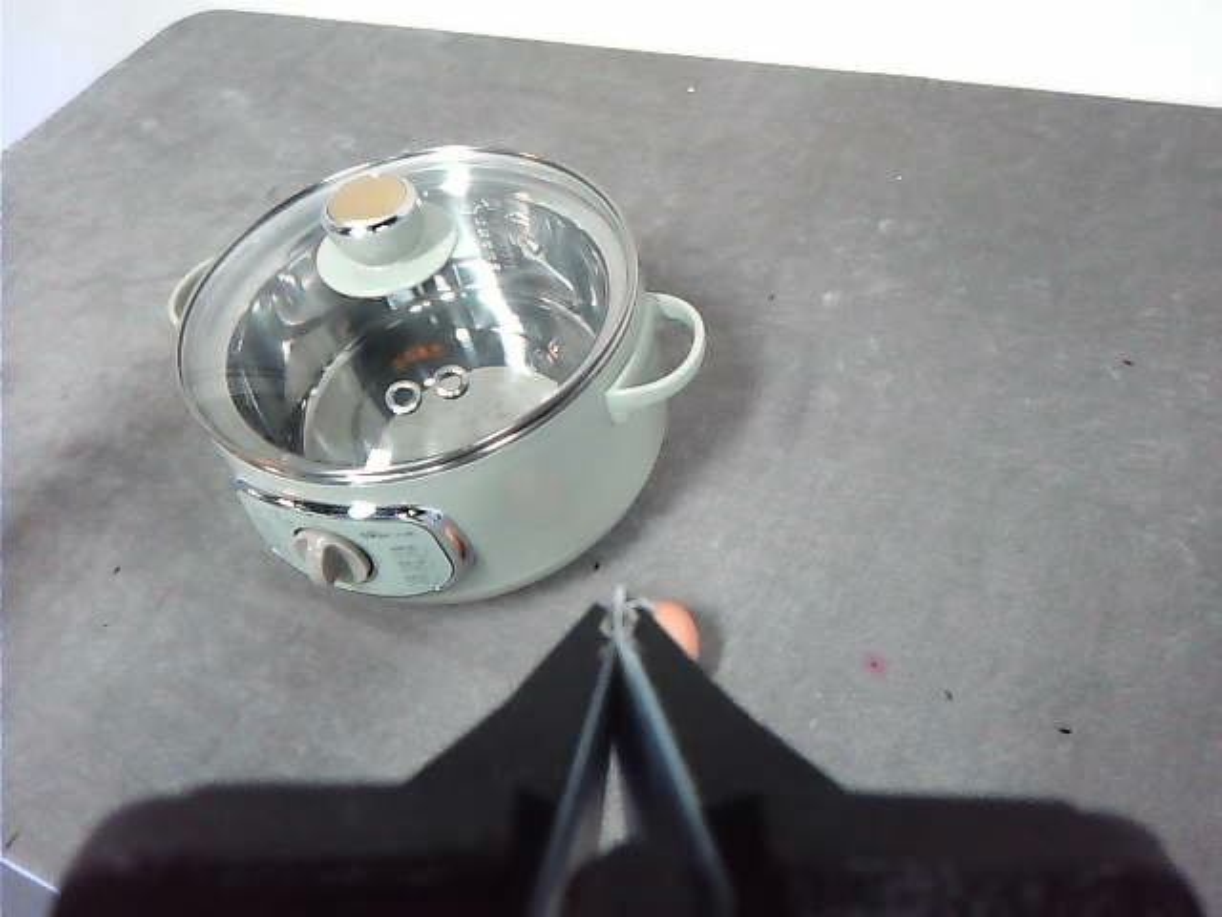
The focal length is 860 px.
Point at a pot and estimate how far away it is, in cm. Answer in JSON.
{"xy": [461, 461], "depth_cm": 37.9}
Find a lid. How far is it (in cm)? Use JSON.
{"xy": [413, 308], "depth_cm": 51.8}
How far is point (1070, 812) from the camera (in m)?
0.059
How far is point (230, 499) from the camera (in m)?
0.554
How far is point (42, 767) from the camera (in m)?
0.461
